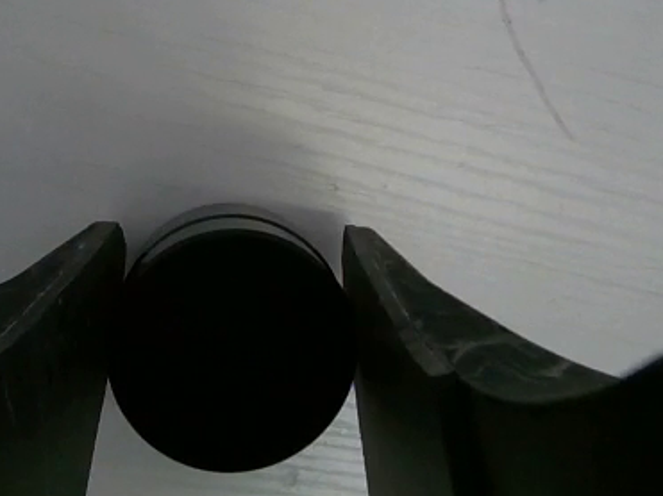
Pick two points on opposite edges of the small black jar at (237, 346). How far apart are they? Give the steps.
Actual span ≈ 4.3 cm
Endpoints: (122, 289), (343, 399)
Span in the image = √((343 - 122)² + (399 - 289)²) = 247 px
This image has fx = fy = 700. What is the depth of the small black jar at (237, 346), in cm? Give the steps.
Distance = focal length · actual span / span in the image = 700 · 4.3 / 247 = 12.2 cm
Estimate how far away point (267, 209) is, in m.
0.152
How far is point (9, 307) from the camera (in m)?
0.097
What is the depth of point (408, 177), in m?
0.155
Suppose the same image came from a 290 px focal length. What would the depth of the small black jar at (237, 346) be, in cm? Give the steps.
Distance = focal length · actual span / span in the image = 290 · 4.3 / 247 = 5.0 cm
